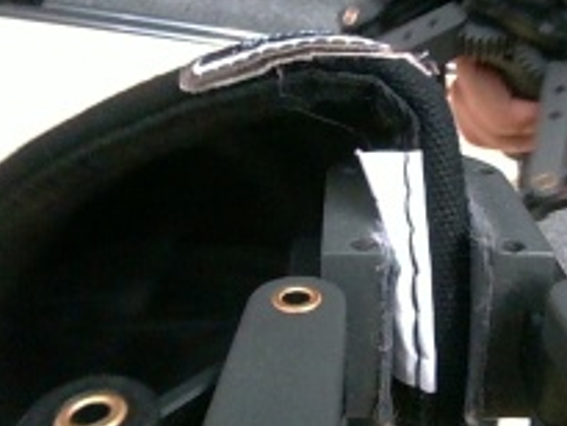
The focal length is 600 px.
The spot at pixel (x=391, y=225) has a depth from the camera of 8.6 cm.
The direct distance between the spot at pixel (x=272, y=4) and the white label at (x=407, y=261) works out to 150.5 cm.
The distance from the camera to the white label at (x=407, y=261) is 8.4 cm.
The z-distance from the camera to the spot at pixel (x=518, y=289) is 7.8 cm.
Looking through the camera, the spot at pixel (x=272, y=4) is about 149.1 cm away.
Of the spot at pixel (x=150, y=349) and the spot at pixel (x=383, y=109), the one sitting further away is the spot at pixel (x=150, y=349).
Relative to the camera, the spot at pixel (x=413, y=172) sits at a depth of 8.5 cm.
